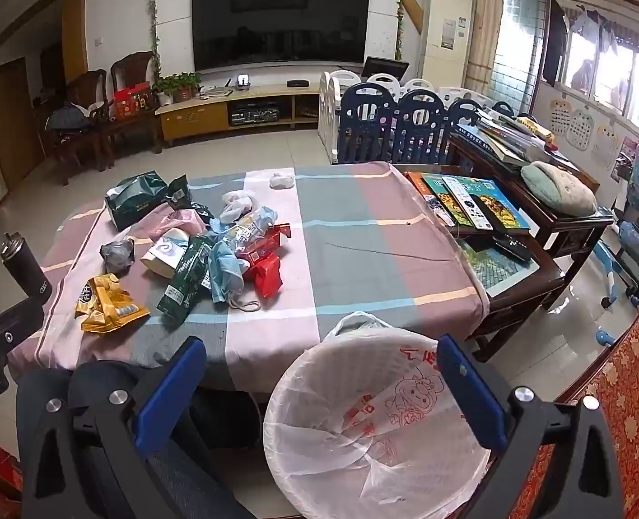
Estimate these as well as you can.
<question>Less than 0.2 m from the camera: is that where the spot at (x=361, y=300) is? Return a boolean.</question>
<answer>False</answer>
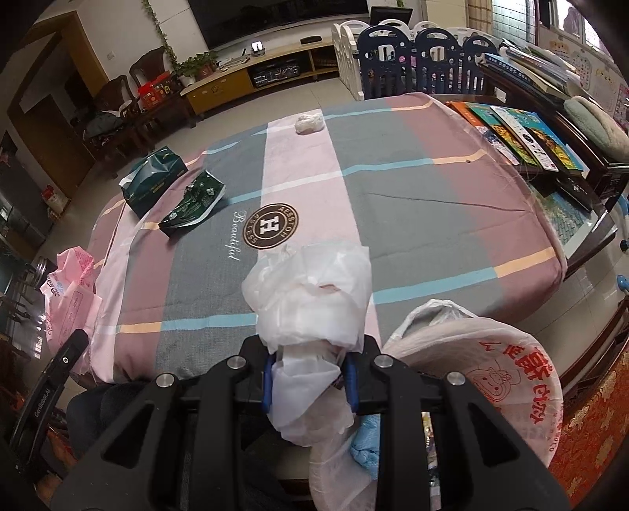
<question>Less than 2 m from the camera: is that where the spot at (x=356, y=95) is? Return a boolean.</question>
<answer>True</answer>
